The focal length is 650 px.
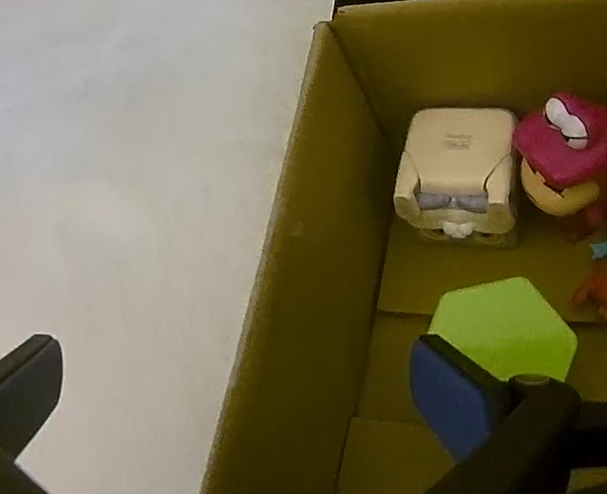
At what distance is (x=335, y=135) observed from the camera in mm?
220

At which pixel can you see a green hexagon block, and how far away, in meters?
(506,329), 0.190 meters

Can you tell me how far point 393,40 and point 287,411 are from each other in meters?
0.13

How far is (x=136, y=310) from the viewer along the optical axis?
32.3 cm

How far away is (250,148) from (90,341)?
0.438ft

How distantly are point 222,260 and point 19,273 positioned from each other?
145mm

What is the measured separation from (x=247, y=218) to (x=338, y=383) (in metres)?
0.12

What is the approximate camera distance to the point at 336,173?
0.22 m

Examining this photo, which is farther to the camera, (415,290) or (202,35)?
(202,35)

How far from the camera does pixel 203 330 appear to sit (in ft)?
0.99

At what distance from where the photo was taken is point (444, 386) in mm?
118

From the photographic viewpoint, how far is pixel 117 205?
1.195ft

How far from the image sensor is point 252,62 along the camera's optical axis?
37.6 cm

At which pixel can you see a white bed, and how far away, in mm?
(73,99), 432 mm

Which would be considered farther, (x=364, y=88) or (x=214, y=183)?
(x=214, y=183)

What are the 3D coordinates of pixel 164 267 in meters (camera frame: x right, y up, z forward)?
(-0.072, -0.011, 0.329)

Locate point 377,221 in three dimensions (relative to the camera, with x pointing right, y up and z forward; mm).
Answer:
(30, 10, 257)

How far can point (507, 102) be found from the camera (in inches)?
9.04

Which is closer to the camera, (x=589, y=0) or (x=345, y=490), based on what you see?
(x=589, y=0)

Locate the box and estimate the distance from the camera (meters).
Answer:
(290, 238), 0.190 meters
